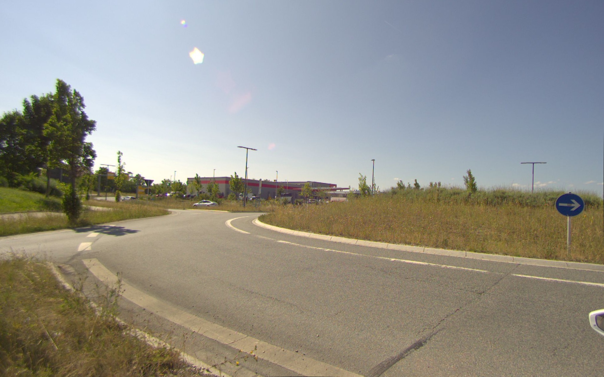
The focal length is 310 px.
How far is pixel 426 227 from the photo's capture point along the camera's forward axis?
1076 centimetres

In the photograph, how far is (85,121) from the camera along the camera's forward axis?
1384 centimetres

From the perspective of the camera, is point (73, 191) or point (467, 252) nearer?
point (467, 252)

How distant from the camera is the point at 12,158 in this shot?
3610cm

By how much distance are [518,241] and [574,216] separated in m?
3.61

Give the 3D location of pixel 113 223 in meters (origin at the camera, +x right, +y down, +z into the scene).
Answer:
(-8.22, 1.35, 13.33)

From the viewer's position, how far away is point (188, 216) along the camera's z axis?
58.6 ft

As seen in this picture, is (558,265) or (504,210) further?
(504,210)

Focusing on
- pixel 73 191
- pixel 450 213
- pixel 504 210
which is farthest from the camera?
pixel 73 191

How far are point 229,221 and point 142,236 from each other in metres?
5.91

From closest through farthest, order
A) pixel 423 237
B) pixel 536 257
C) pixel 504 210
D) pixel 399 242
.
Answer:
1. pixel 536 257
2. pixel 399 242
3. pixel 423 237
4. pixel 504 210

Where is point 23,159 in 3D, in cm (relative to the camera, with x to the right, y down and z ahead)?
(-3445, -373, 3799)

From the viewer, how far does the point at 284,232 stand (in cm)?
1109

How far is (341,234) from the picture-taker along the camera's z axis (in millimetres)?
10357

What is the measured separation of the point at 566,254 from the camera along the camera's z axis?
25.2 feet

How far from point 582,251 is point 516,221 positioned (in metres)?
2.78

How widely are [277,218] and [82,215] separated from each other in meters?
9.18

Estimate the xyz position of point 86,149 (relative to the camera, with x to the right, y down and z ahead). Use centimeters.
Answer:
(-997, -182, 1421)

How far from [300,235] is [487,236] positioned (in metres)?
5.90

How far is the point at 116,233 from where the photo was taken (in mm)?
10360

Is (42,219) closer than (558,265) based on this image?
No

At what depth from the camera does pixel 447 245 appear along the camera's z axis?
8435mm

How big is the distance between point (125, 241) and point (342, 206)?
412 inches
